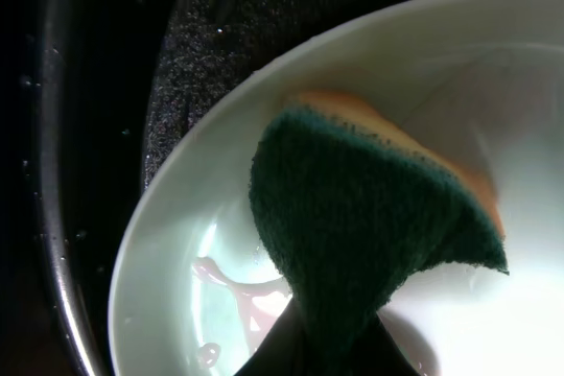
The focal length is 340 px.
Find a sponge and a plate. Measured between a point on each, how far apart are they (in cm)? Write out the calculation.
Sponge: pixel (371, 212), depth ≈ 7.0 cm
Plate: pixel (515, 81), depth ≈ 7.6 cm
Gap in the image plane ≈ 4.4 cm
Depth gap = 7.6 - 7.0 = 0.6 cm
Straight-line distance = sqrt(gap in the image plane^2 + depth gap^2) = sqrt(4.4^2 + 0.6^2) = 4.4 cm
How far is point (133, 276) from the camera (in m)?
0.092
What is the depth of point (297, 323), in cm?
7.2
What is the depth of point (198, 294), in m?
0.097
